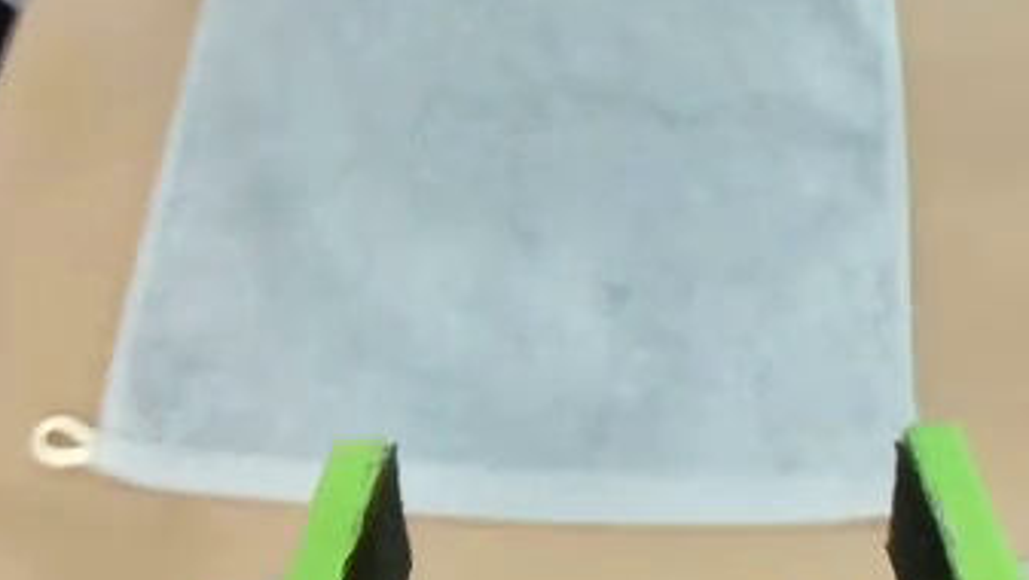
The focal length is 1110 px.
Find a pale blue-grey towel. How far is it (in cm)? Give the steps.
Position in the image: (526, 163)
Opposite edges: (165, 152), (906, 185)
Size in pixels = √((906 − 165)² + (185 − 152)²) = 742 px
True size ≈ 33.7 cm
Distance from the camera = focal length × true size / size in pixels = 1110 × 33.7 / 742 = 50.4 cm
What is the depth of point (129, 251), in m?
0.464
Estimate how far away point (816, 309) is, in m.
0.455
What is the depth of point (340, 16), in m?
0.511
